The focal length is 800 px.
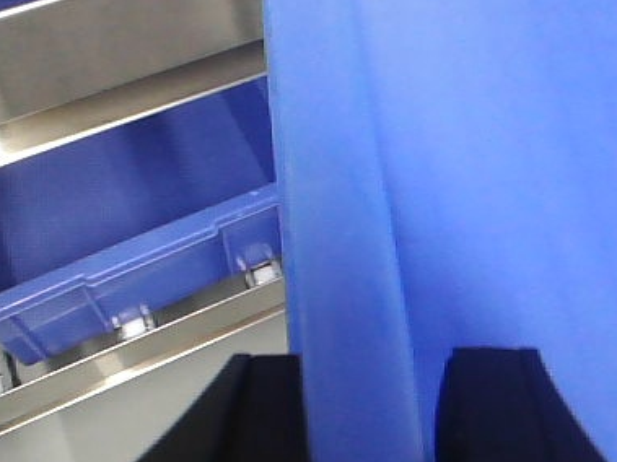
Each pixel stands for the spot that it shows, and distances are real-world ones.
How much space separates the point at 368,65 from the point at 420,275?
3.58 inches

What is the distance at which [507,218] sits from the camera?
0.987ft

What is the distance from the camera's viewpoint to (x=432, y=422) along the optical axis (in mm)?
114

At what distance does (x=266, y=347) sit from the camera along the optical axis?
1.031 m

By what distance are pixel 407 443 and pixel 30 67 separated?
0.344m

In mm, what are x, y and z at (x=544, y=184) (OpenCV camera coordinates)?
(92, -18, 309)

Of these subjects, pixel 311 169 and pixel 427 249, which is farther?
pixel 427 249

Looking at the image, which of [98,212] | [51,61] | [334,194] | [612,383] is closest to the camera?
[334,194]

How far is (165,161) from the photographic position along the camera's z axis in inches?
37.03

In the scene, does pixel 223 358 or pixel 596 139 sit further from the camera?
pixel 223 358

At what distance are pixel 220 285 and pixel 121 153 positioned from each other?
7.54 inches

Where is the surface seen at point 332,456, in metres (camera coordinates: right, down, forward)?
(0.003, 0.026, 0.097)

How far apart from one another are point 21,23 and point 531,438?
1.136 ft

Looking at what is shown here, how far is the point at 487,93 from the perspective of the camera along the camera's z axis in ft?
1.053

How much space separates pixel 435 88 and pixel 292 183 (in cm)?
21.2

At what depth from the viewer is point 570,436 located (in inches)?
3.54

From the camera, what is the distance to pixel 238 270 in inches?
34.66

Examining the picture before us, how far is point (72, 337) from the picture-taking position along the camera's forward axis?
86.3 cm

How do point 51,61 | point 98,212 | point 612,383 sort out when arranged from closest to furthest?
point 612,383
point 51,61
point 98,212

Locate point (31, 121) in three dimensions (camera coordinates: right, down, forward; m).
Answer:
(-0.148, -0.060, 0.442)

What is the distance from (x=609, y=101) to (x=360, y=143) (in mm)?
232

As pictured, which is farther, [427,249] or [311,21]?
[427,249]

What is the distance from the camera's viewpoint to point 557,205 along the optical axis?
11.98 inches
